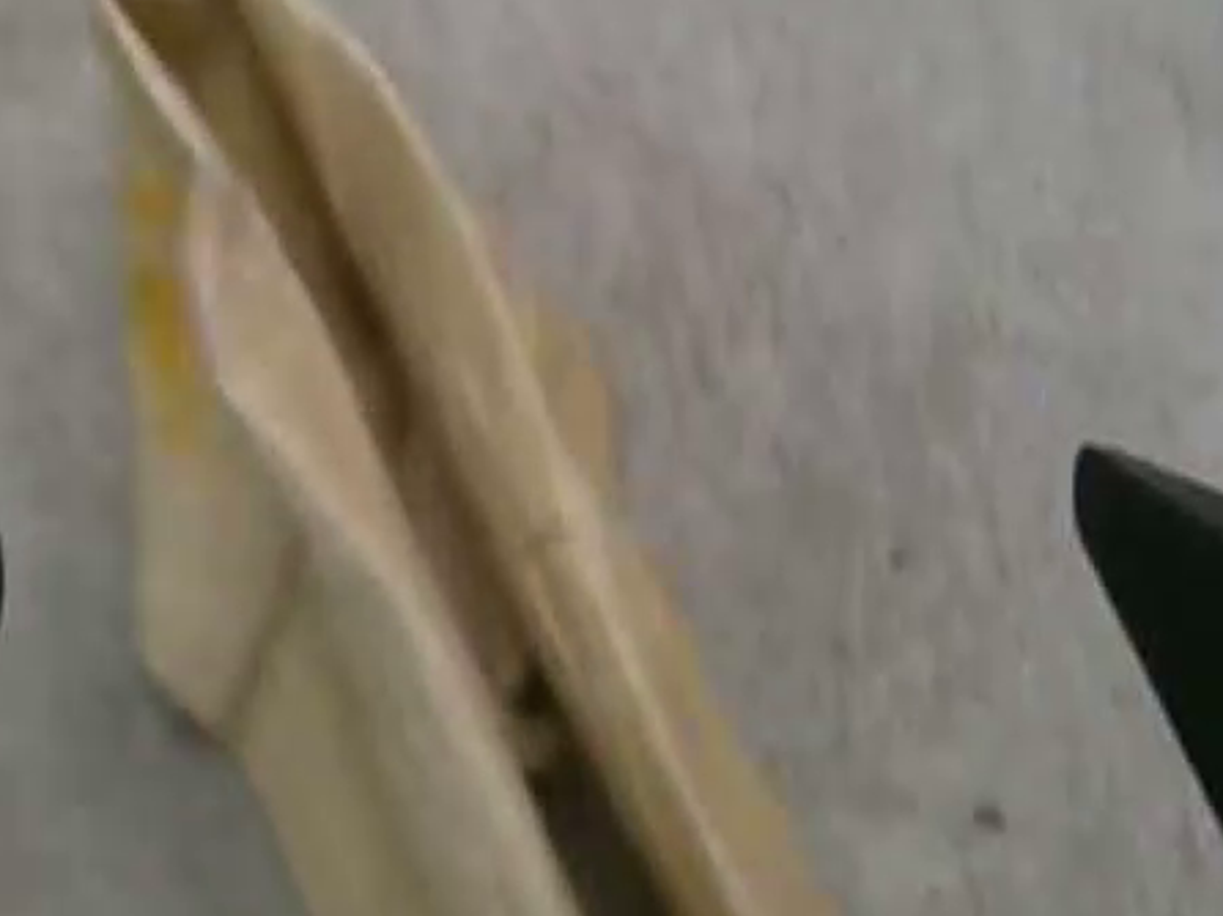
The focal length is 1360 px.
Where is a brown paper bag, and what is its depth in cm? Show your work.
Pixel: (377, 536)
Edge pixels: (257, 789), (667, 599)
Size in the image = sqrt((667 - 257)^2 + (789 - 599)^2) = 452 px
Actual size: about 6.1 cm
Depth = focal length * actual size / size in the image = 1360 * 6.1 / 452 = 18.4 cm
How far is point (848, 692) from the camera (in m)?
0.22
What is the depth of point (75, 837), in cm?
20.4
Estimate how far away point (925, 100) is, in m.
0.27
